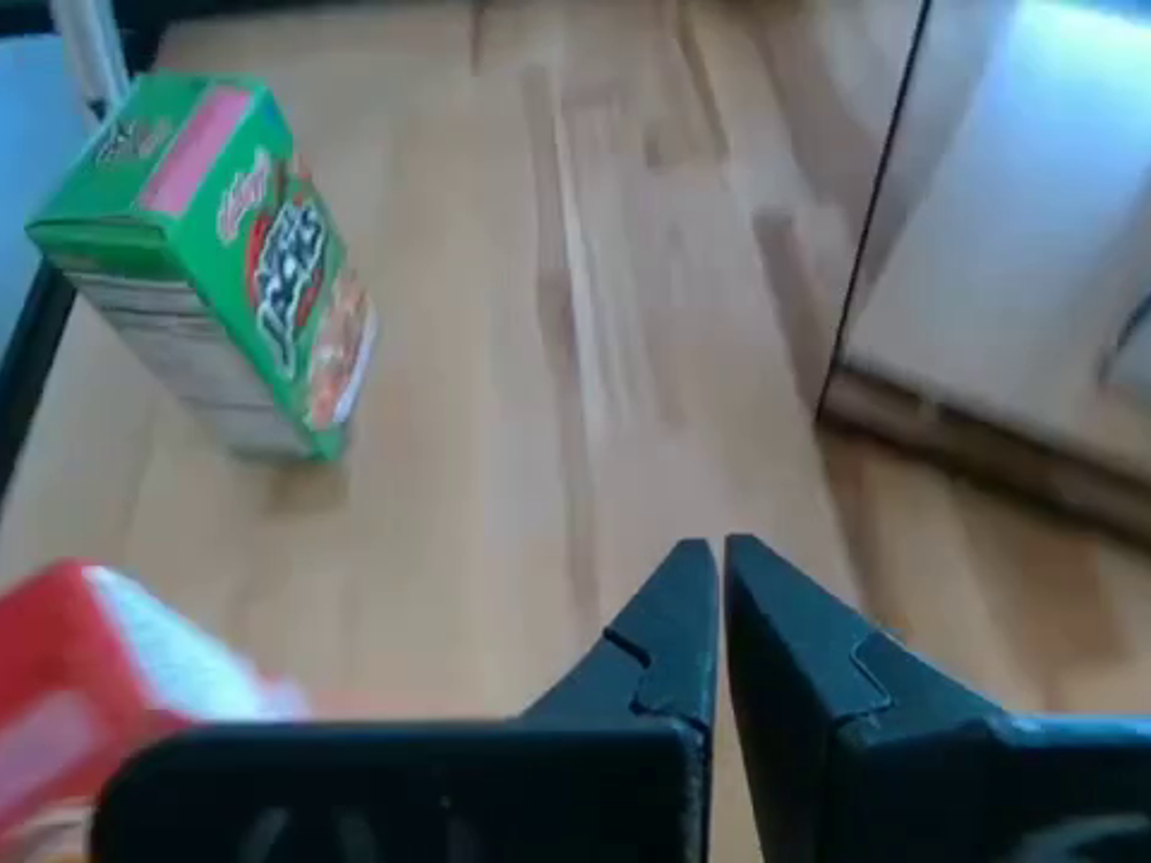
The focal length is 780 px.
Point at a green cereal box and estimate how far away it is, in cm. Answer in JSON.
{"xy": [183, 226], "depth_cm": 21.0}
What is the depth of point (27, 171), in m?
0.404
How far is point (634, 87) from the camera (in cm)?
42.8
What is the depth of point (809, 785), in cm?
6.7
